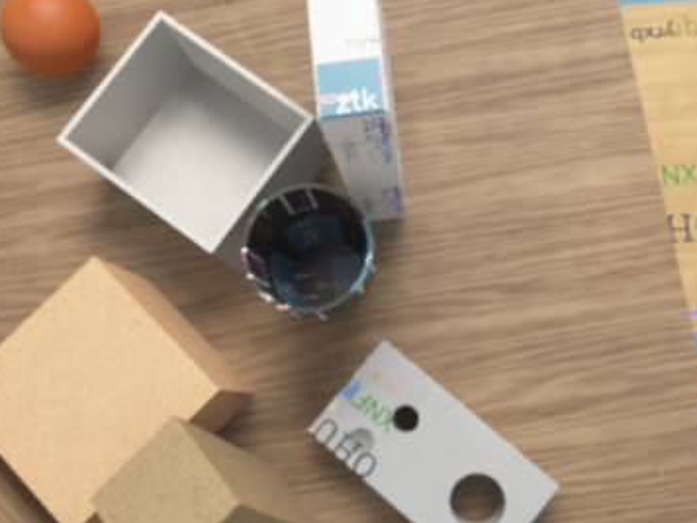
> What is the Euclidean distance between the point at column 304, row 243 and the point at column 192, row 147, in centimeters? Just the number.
7
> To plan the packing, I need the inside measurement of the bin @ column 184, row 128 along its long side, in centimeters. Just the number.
8
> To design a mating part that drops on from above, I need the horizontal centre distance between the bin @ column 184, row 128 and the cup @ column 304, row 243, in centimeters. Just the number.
8
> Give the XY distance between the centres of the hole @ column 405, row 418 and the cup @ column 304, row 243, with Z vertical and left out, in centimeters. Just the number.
7
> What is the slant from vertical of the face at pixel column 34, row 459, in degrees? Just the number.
90
